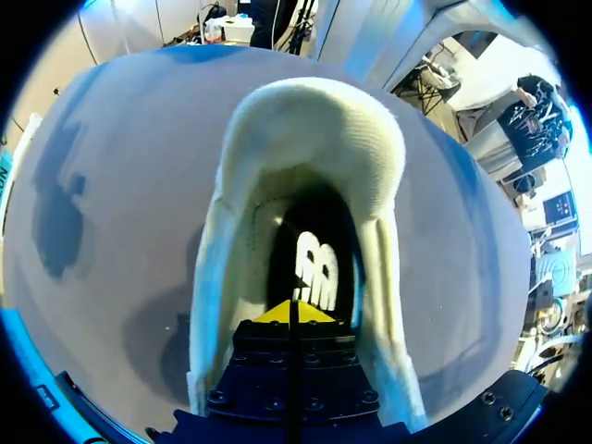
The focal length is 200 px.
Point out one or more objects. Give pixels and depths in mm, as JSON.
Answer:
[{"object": "insole", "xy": [314, 277], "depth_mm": 99}]

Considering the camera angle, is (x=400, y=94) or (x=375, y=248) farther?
(x=400, y=94)

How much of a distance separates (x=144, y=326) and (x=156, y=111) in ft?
0.72

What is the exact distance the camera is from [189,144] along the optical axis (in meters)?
0.15

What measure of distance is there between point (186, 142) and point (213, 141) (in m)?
0.03

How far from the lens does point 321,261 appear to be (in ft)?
0.33

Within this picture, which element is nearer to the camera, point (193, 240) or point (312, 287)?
point (312, 287)

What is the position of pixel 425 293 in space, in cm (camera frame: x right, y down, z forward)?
(13.3, 6.9, 15.9)

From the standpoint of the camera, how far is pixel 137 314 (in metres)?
0.11

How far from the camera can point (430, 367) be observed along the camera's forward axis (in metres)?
0.14

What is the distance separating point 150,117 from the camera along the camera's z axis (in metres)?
0.15

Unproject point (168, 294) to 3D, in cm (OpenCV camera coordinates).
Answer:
(-9.7, 5.3, 12.2)

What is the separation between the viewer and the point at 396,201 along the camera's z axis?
0.17m

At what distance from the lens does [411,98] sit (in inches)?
56.49

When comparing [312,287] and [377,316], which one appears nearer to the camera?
[377,316]

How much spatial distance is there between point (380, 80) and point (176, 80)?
0.57 m

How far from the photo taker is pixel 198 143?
5.97 inches

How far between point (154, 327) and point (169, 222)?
89mm
